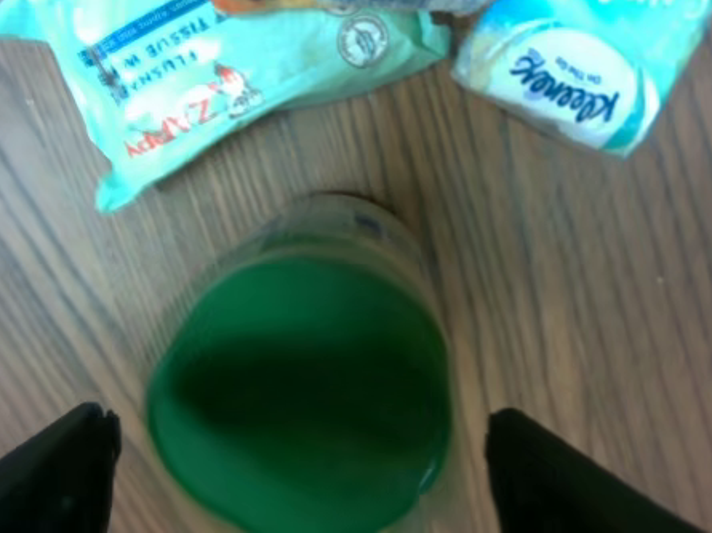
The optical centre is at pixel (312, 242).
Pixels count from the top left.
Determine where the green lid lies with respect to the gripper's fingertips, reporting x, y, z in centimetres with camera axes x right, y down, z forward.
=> [-0.2, -0.4, -0.2]
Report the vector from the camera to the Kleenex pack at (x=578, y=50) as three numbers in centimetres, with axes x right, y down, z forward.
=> [6.8, -4.9, 13.2]
